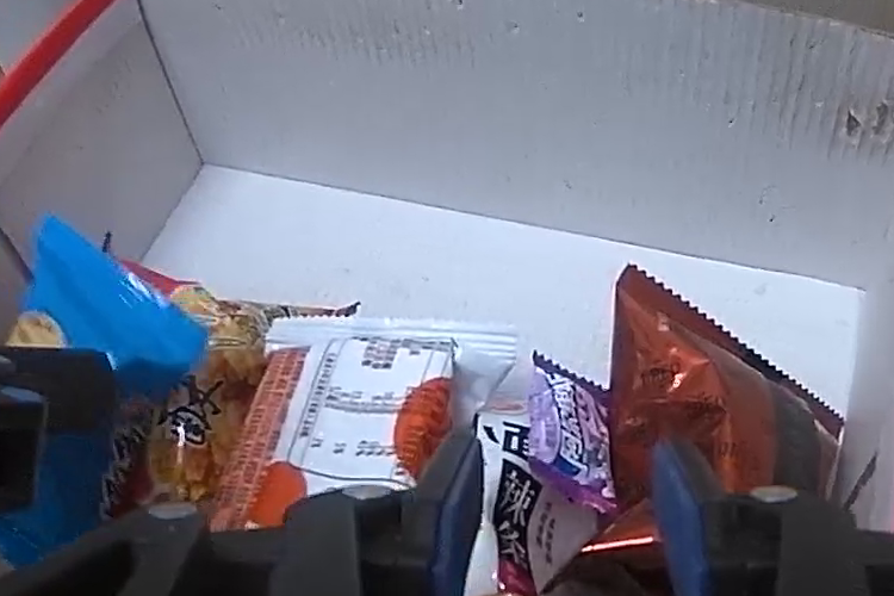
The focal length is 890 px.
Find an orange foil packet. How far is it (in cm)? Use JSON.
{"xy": [685, 380], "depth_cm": 22.2}
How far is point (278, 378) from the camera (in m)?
0.223
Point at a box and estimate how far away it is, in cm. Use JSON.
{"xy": [401, 138], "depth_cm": 31.5}
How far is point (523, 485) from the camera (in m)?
0.211
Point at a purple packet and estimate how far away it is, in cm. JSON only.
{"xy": [566, 407], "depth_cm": 23.2}
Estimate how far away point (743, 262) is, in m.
0.312
